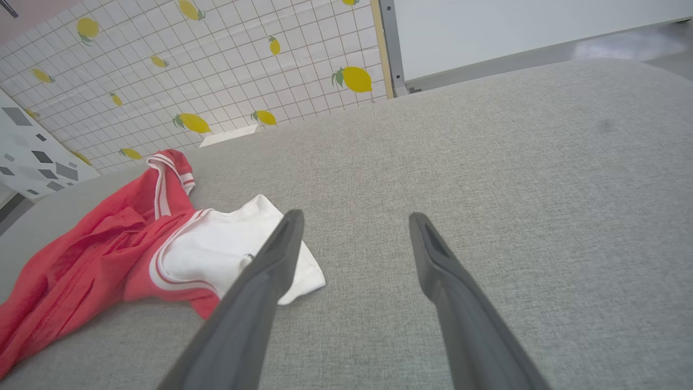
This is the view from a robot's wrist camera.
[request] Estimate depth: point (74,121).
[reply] Around 93.0 cm.
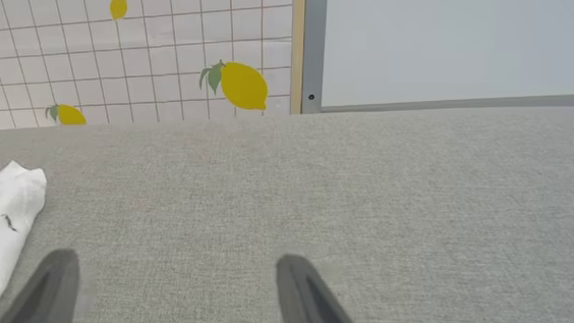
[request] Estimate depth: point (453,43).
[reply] Around 111.6 cm.
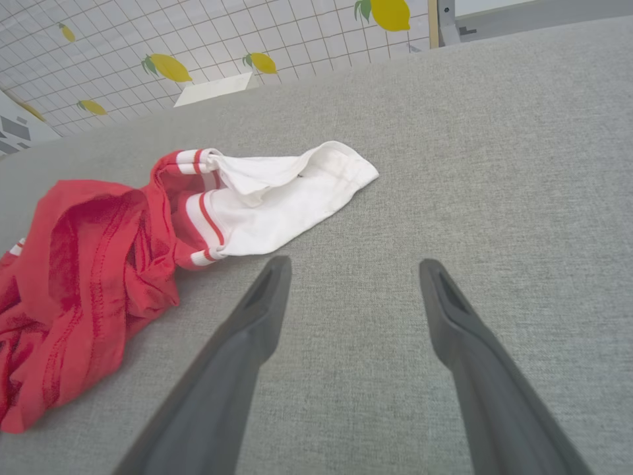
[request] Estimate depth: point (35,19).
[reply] Around 82.8 cm.
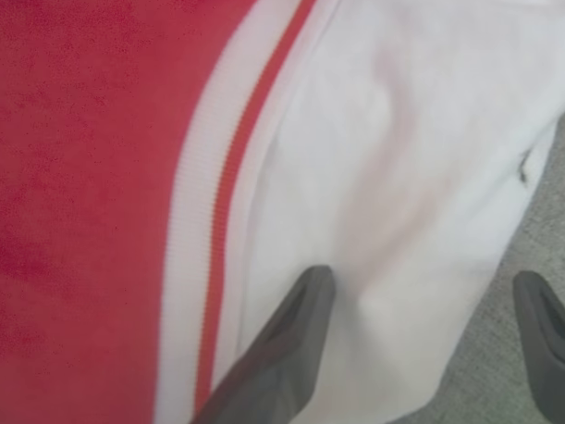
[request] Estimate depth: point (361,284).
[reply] Around 9.9 cm.
